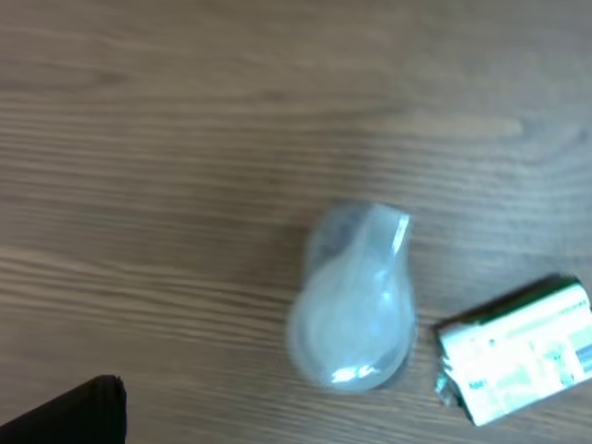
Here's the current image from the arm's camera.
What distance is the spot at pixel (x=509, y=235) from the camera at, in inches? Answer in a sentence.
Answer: The distance between the lens and the spot at pixel (x=509, y=235) is 11.2 inches.
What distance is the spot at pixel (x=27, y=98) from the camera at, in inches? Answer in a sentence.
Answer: The distance between the lens and the spot at pixel (x=27, y=98) is 13.7 inches.
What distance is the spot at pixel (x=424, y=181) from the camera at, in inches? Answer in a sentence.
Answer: The distance between the lens and the spot at pixel (x=424, y=181) is 11.6 inches.
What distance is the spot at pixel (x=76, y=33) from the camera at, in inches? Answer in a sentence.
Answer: The distance between the lens and the spot at pixel (x=76, y=33) is 13.4 inches.
